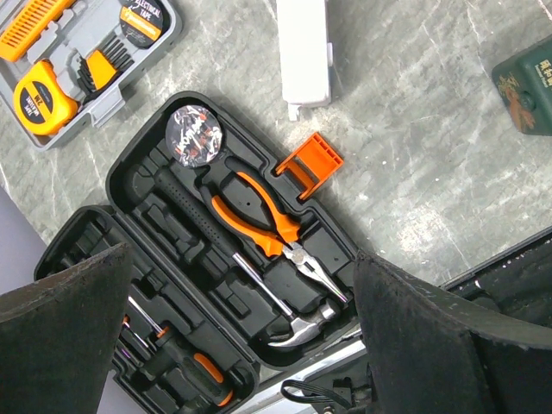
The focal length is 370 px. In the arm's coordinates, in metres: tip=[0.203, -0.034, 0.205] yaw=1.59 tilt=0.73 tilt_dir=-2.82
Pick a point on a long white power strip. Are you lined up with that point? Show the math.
Long white power strip: pixel (305, 49)
Spot straight below the gripper: (303, 193)
Gap right in the image ~ 0.005 m
Gap up in the image ~ 0.100 m
Image right, in the arm's axes = (cos(yaw), sin(yaw)) = (cos(1.59), sin(1.59)) = (-0.019, 1.000)
Image up, in the arm's axes = (-sin(yaw), cos(yaw)) = (-1.000, -0.019)
Move = gap right * image right + gap up * image up = 0.005 * (-0.019, 1.000) + 0.100 * (-1.000, -0.019) = (-0.100, 0.003) m
Goal = tip + move = (0.203, -0.034) + (-0.100, 0.003) = (0.103, -0.031) m
Distance to move = sqrt((-0.100)**2 + 0.003**2) = 0.100 m
Lined up (within 0.02 m)? 0.100 >= 0.02, so no
